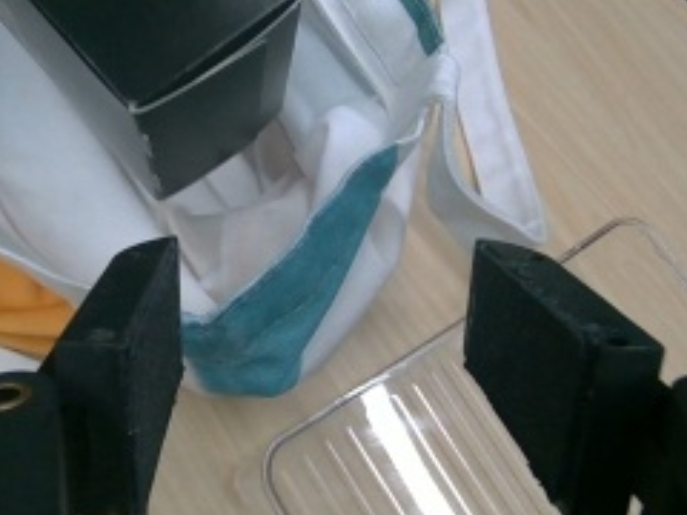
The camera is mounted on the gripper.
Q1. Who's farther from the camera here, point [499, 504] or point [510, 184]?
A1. point [510, 184]

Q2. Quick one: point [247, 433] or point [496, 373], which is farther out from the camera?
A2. point [247, 433]

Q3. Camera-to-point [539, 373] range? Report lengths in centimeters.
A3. 8.5

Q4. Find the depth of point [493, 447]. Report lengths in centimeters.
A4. 25.9

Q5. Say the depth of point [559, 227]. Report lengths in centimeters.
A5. 31.6

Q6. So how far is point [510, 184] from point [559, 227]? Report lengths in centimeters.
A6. 4.0

